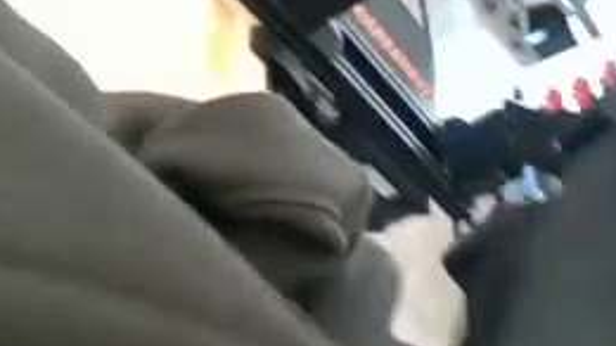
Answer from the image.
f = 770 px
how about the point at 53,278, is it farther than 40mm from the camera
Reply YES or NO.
YES
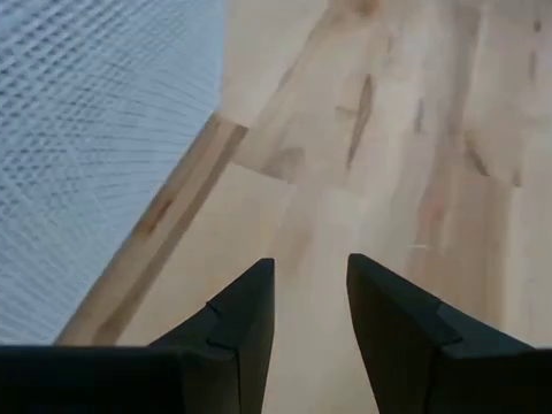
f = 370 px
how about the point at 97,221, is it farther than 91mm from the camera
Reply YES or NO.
YES
